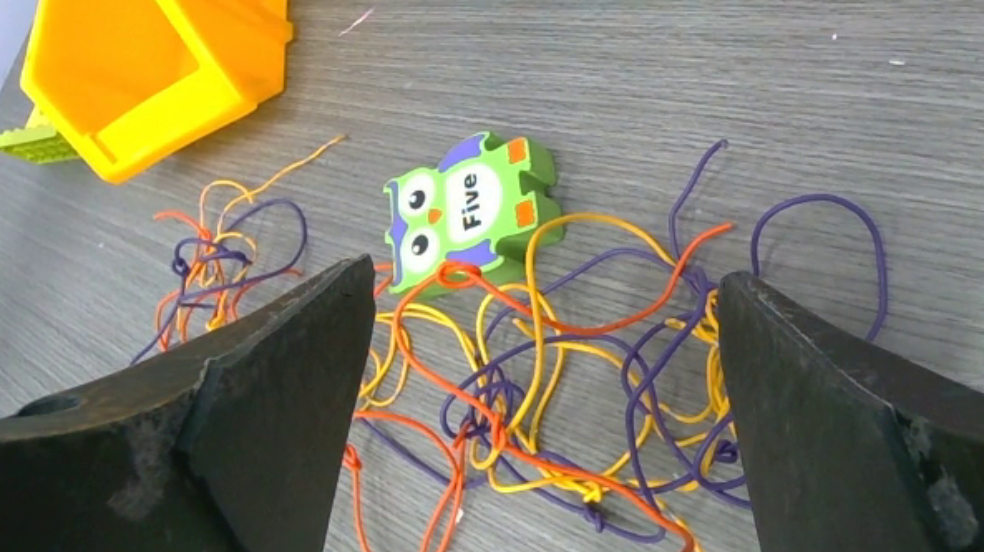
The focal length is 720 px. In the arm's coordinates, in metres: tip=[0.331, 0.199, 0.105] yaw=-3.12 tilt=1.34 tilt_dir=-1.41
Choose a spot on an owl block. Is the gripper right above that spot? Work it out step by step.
Owl block: pixel (472, 206)
Where the gripper would land: (699, 357)
Gap right in the picture: about -0.074 m
Gap up in the picture: about 0.059 m
Picture right, in the arm's axes = (cos(yaw), sin(yaw)) = (cos(-3.12), sin(-3.12)) = (-1.000, -0.022)
Picture up, in the arm's axes = (-sin(yaw), cos(yaw)) = (0.022, -1.000)
Move = gap right * picture right + gap up * picture up = -0.074 * (-1.000, -0.022) + 0.059 * (0.022, -1.000) = (0.075, -0.057) m
Goal = tip + move = (0.331, 0.199) + (0.075, -0.057) = (0.406, 0.142) m
Length of the move = sqrt(0.075^2 + (-0.057)^2) = 0.094 m
Lined up (within 0.02 m)? 0.094 >= 0.02, so no
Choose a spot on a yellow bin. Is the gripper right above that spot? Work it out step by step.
Yellow bin: pixel (198, 42)
Where the gripper would land: (699, 357)
Gap right in the picture: about -0.205 m
Gap up in the picture: about 0.153 m
Picture right, in the arm's axes = (cos(yaw), sin(yaw)) = (cos(-3.12), sin(-3.12)) = (-1.000, -0.022)
Picture up, in the arm's axes = (-sin(yaw), cos(yaw)) = (0.022, -1.000)
Move = gap right * picture right + gap up * picture up = -0.205 * (-1.000, -0.022) + 0.153 * (0.022, -1.000) = (0.208, -0.148) m
Goal = tip + move = (0.331, 0.199) + (0.208, -0.148) = (0.539, 0.051) m
Length of the move = sqrt(0.208^2 + (-0.148)^2) = 0.255 m
Lined up (within 0.02 m)? 0.255 >= 0.02, so no
